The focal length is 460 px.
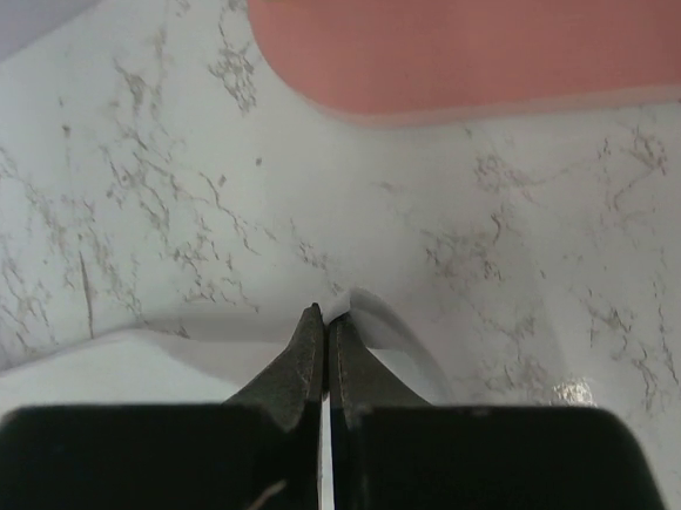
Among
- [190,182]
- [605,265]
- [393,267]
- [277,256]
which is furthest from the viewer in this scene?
[190,182]

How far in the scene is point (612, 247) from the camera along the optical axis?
208 millimetres

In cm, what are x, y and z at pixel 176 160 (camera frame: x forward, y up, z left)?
(29.9, 6.2, 10.7)

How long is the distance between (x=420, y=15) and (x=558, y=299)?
0.495ft

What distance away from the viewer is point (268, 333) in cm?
26.2

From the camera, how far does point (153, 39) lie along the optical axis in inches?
12.51

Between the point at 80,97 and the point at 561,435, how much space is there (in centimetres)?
39.1

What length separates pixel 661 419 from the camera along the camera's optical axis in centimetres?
19.5

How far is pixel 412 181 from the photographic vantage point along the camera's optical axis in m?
0.243

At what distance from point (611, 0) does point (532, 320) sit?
143 mm

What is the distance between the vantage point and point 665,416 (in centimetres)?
19.5

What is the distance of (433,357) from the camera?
23.0 cm

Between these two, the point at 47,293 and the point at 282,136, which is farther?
the point at 47,293

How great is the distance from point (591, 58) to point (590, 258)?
0.287 ft

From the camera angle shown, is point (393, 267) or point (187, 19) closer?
point (393, 267)

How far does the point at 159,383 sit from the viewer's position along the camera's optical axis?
10.75 inches

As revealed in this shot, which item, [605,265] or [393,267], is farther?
[393,267]

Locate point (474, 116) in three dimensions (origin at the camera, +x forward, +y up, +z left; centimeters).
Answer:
(23.5, 7.1, -6.9)

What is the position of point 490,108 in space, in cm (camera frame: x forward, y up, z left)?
(21.1, 6.7, -6.9)

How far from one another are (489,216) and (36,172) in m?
0.328

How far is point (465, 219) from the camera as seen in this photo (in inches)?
9.13

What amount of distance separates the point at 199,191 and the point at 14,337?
0.187 metres

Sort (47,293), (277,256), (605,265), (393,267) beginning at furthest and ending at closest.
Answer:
(47,293), (277,256), (393,267), (605,265)
